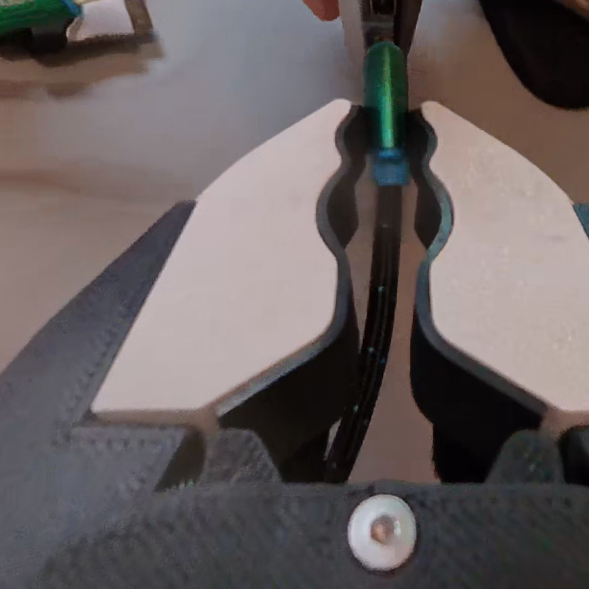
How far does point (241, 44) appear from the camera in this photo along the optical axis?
253 millimetres

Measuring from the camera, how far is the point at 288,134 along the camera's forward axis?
0.355 feet

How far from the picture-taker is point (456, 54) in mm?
310

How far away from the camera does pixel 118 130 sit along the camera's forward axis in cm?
22.6

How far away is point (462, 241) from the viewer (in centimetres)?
8.4

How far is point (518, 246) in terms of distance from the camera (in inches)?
3.24

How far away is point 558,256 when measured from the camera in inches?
3.16

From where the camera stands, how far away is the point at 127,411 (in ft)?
0.238
